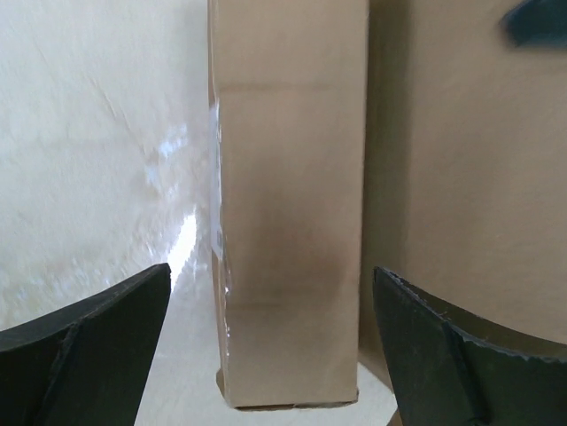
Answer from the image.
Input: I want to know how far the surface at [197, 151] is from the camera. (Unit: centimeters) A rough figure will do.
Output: 23
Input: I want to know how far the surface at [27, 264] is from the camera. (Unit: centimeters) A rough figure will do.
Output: 23
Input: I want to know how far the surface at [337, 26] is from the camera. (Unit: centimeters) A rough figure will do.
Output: 15
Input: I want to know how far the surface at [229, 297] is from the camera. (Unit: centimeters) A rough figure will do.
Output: 16
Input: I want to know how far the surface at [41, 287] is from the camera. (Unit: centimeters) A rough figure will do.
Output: 23
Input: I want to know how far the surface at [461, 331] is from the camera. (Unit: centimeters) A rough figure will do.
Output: 8
